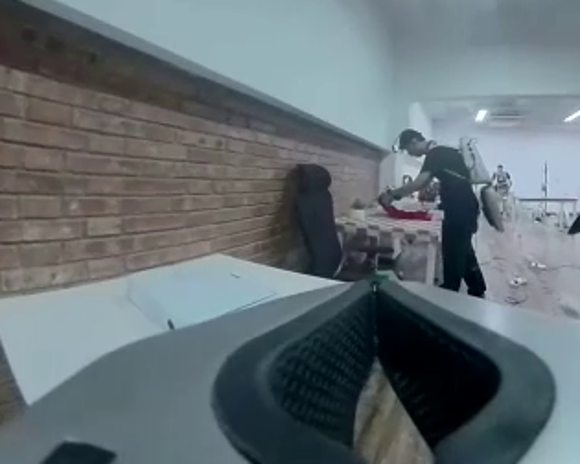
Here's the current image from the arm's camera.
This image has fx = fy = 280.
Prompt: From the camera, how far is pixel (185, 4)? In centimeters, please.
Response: about 67.5 centimeters

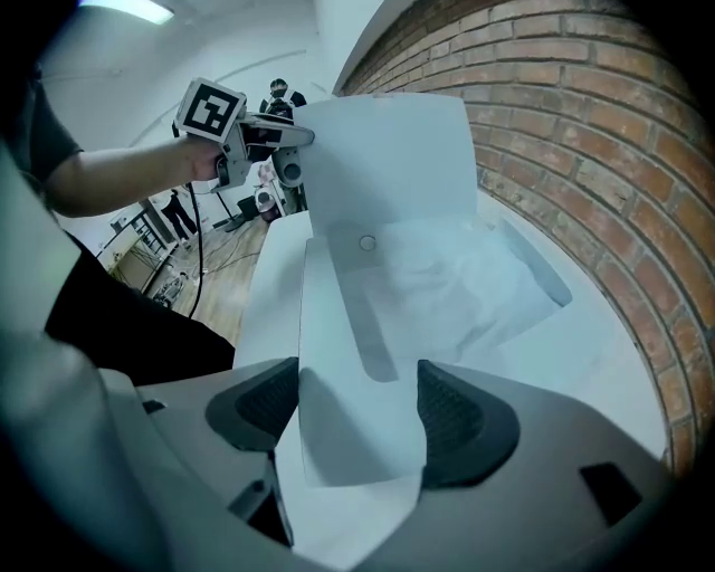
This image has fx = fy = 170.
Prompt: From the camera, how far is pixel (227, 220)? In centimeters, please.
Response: about 234.3 centimeters

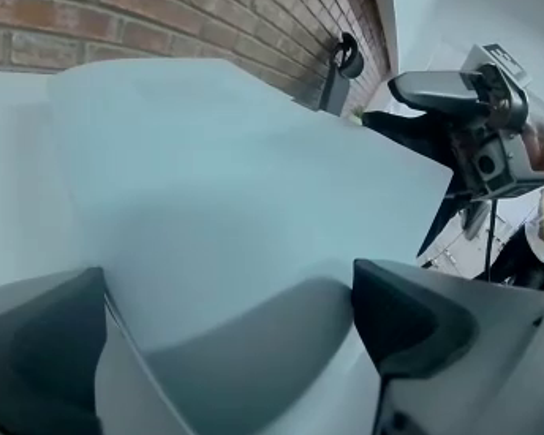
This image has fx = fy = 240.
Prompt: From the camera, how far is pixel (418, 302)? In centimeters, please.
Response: about 6.9 centimeters

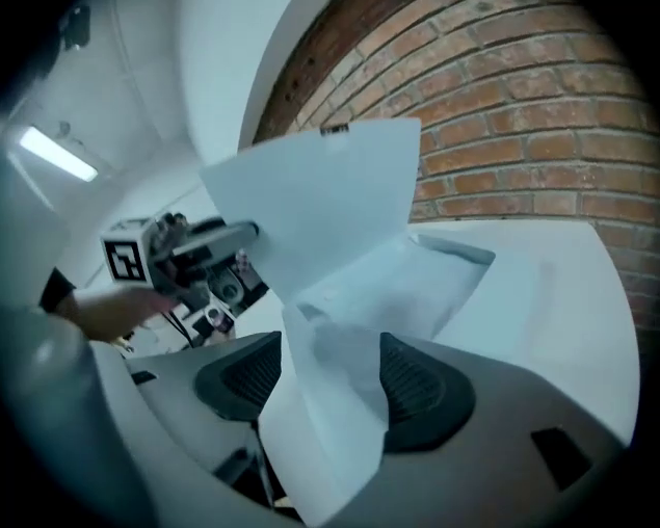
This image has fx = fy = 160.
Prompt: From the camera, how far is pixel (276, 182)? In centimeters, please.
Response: about 16.1 centimeters

